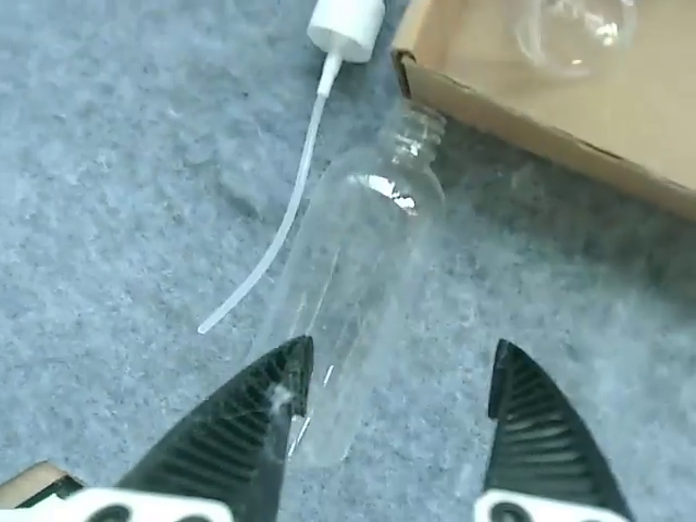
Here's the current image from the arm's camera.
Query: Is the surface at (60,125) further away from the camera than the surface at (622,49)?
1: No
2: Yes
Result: 2: Yes
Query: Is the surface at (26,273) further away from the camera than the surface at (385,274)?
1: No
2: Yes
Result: 2: Yes
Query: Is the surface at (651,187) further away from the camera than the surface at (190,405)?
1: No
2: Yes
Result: 1: No
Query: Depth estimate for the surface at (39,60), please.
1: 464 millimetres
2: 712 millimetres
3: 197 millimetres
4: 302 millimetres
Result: 3: 197 millimetres
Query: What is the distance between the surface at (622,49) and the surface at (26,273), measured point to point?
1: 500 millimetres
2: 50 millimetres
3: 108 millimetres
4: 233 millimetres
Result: 4: 233 millimetres
